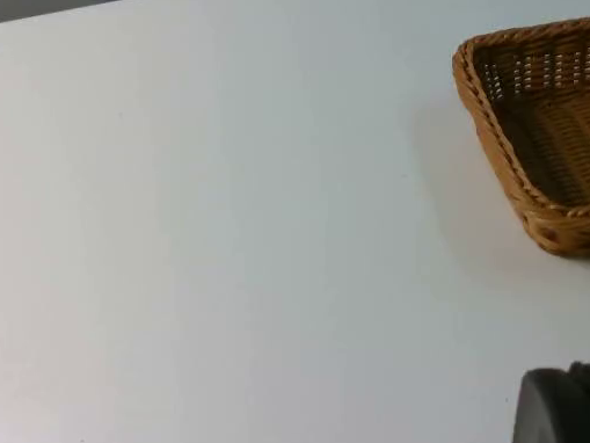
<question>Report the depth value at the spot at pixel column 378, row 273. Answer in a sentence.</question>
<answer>The camera is separated from the spot at pixel column 378, row 273 by 485 mm.</answer>
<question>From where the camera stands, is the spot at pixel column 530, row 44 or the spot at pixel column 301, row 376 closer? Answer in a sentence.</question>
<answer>Of the spot at pixel column 301, row 376 and the spot at pixel column 530, row 44, the one nearer the lens is the spot at pixel column 301, row 376.</answer>
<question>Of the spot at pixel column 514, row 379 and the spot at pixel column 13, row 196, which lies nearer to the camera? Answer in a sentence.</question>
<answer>In this photo, of the spot at pixel column 514, row 379 and the spot at pixel column 13, row 196, the one closer to the camera is the spot at pixel column 514, row 379.</answer>
